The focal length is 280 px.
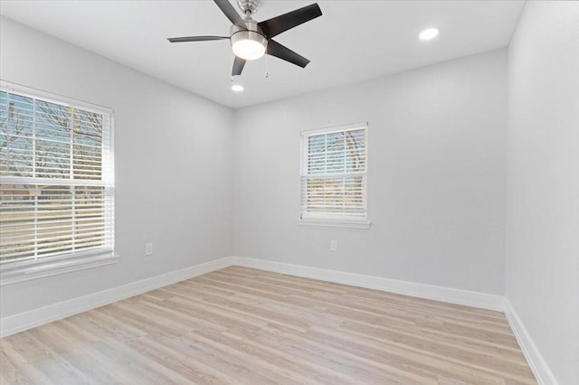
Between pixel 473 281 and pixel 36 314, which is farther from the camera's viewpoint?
pixel 473 281

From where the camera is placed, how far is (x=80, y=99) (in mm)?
2797

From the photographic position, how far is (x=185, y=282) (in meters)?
3.74

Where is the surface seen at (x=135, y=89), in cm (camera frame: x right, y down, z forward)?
(-184, -123, 329)

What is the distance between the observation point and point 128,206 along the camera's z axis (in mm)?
3215

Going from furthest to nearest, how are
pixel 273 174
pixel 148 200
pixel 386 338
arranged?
pixel 273 174 → pixel 148 200 → pixel 386 338

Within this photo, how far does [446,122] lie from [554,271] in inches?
77.1

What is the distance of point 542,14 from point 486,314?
8.29 ft

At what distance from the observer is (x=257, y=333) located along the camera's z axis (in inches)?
92.4

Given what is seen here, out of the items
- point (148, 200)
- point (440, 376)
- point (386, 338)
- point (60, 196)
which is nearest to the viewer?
point (440, 376)

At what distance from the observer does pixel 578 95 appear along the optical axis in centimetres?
129

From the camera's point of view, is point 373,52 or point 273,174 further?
point 273,174

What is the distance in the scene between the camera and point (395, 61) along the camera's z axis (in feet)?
10.1

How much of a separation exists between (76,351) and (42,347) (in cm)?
30

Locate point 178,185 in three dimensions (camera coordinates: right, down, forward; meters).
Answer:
(-1.53, -0.09, 3.82)

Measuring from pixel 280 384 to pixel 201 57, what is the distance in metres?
3.08

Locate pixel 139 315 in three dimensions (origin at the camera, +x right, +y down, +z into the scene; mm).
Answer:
(-1457, 1201, 2688)

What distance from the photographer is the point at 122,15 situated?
2303mm

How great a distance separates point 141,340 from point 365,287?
8.20 feet

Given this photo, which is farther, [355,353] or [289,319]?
[289,319]

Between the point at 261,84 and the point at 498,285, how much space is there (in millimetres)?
3560

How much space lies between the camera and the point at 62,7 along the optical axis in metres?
2.22

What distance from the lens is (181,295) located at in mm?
3250
